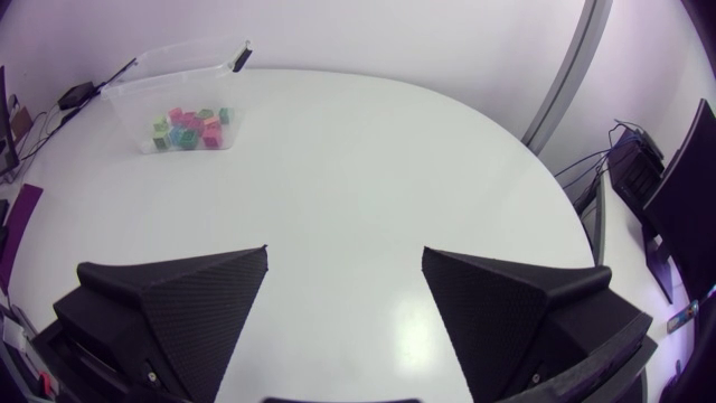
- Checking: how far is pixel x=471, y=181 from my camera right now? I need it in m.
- 0.458 meters
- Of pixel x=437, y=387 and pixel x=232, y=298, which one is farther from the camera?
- Pixel x=437, y=387
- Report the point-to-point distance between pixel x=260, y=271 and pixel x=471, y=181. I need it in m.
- 0.459 meters
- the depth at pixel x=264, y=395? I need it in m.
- 0.205 meters
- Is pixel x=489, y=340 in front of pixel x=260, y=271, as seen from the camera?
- Yes
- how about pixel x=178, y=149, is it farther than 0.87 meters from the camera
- No
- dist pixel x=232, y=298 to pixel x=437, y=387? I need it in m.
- 0.297 meters
